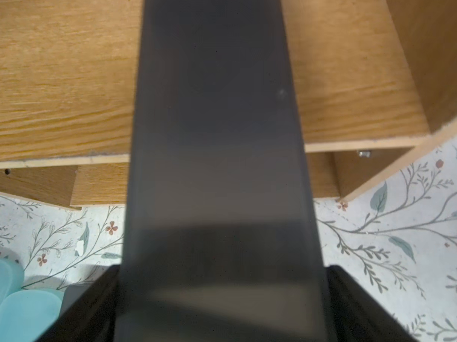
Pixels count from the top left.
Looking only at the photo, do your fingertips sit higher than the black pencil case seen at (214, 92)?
no
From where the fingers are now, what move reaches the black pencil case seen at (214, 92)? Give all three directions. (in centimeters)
0.5 cm left, 5.5 cm up and 4.6 cm forward
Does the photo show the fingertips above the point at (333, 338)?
yes
